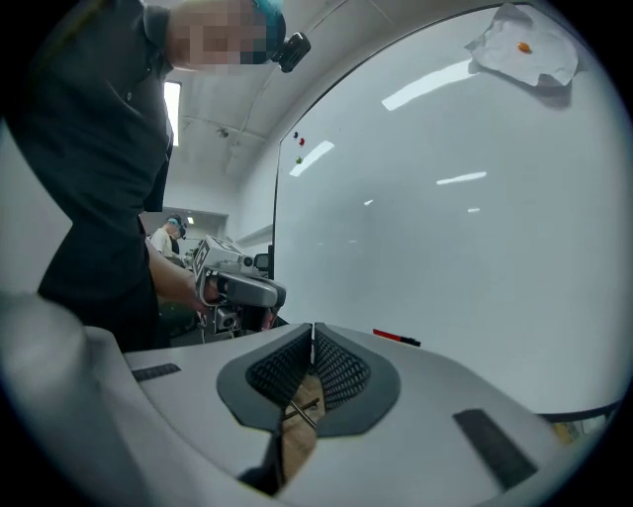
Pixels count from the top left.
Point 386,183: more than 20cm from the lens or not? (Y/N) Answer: Y
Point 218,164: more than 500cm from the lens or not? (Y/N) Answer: N
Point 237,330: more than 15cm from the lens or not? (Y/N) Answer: Y
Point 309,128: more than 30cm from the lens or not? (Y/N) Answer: Y
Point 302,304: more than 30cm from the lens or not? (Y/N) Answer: Y
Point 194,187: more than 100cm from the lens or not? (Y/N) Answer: Y
